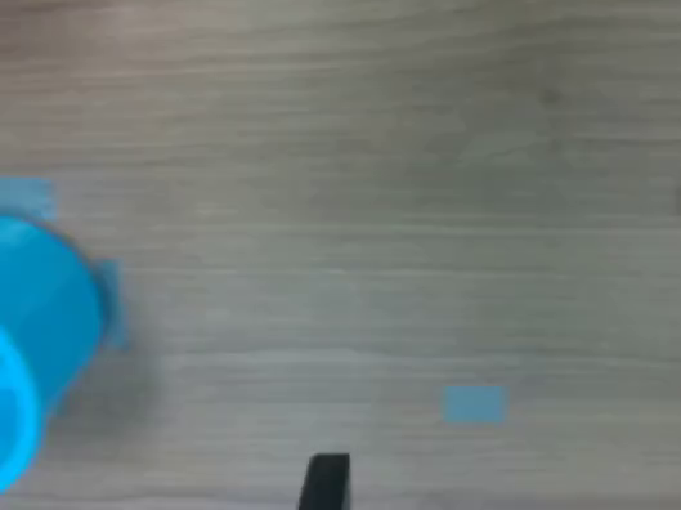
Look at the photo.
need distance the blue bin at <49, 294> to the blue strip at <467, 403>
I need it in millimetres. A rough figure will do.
approximately 180 mm
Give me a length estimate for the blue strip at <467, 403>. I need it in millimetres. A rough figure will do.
approximately 28 mm
